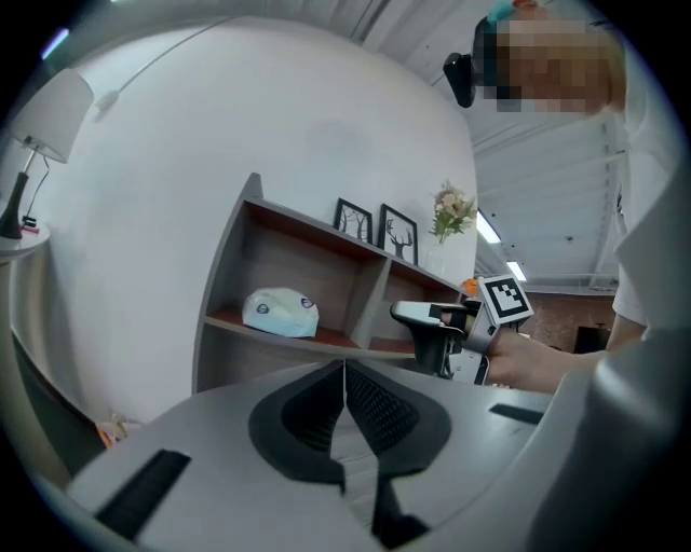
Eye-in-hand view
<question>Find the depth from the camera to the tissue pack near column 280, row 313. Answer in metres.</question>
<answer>0.278 m</answer>
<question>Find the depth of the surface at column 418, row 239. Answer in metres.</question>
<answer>0.569 m</answer>
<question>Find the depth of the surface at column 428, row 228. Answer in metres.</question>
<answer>0.597 m</answer>
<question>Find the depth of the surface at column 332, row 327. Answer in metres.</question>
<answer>0.436 m</answer>
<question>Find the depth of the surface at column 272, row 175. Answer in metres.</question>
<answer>0.383 m</answer>
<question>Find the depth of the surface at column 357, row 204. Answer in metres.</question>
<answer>0.476 m</answer>
